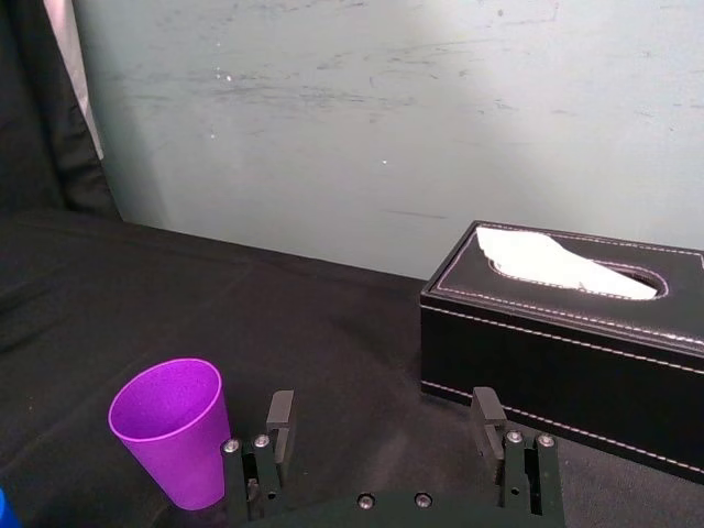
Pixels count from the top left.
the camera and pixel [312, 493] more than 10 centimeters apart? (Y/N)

Y

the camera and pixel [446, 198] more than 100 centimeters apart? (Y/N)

N

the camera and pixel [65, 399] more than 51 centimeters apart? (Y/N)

N

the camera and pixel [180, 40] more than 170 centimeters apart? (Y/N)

N

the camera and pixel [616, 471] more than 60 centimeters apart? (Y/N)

N

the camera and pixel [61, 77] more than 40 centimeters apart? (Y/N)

Y

